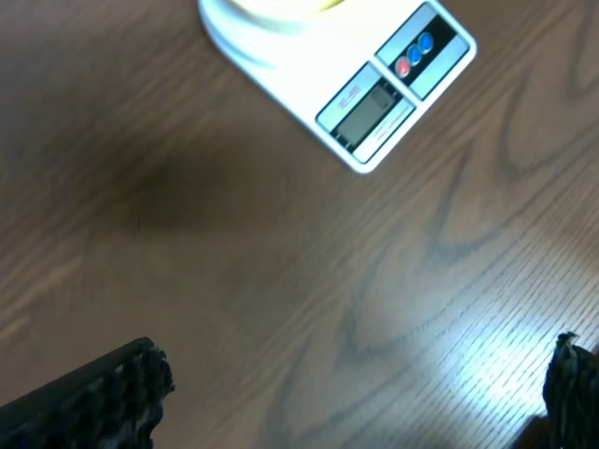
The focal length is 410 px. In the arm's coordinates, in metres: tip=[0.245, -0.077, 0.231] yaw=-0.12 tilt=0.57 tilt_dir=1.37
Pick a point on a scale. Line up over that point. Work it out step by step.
Scale: pixel (355, 64)
Where the gripper would land: (343, 299)
Error right in the picture: about 0.005 m
Error up in the picture: about 0.189 m
Picture right, in the arm's axes = (cos(yaw), sin(yaw)) = (cos(-0.12), sin(-0.12)) = (0.993, -0.120)
Picture up, in the arm's axes = (-sin(yaw), cos(yaw)) = (0.120, 0.993)
Move = error right * picture right + error up * picture up = 0.005 * (0.993, -0.120) + 0.189 * (0.120, 0.993) = (0.028, 0.187) m
New position = tip + move = (0.245, -0.077) + (0.028, 0.187) = (0.273, 0.110) m
Distance to move = sqrt(0.028^2 + 0.187^2) = 0.189 m
Already lined up (within 0.02 m)? 0.189 >= 0.02, so no
